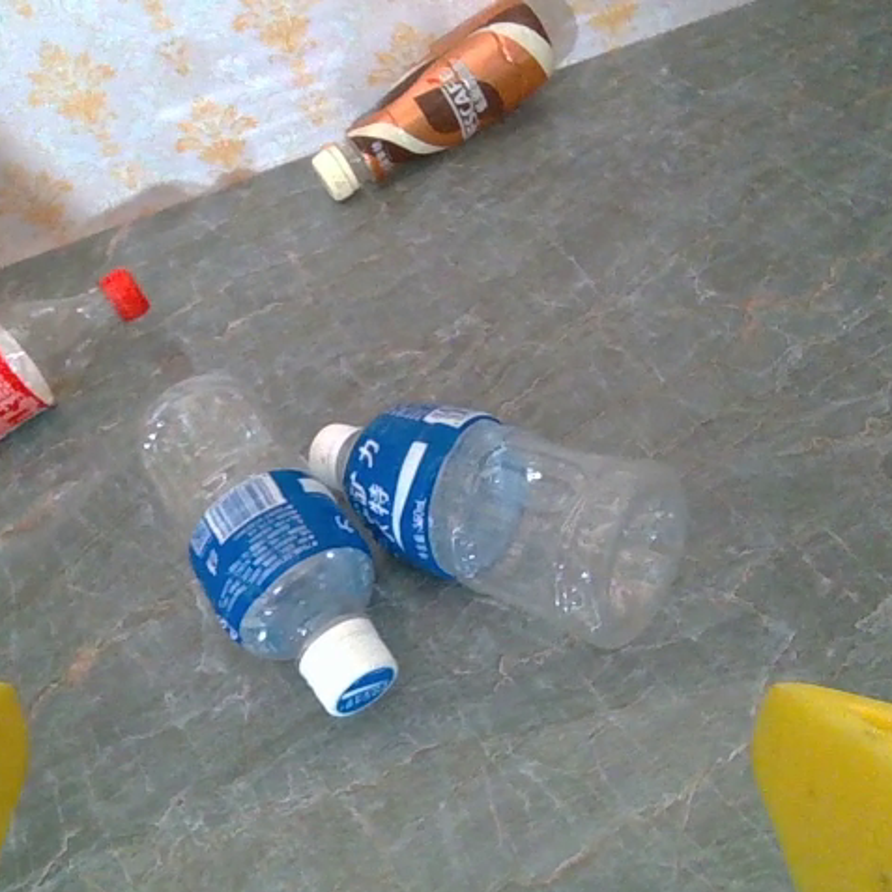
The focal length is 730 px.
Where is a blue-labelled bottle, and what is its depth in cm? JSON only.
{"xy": [277, 556], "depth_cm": 26.5}
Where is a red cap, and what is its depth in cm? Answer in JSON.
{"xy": [120, 285], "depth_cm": 42.3}
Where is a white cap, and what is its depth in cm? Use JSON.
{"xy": [348, 664], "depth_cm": 25.4}
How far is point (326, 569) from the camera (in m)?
0.27
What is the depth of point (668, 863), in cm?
23.5
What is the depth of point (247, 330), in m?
0.44
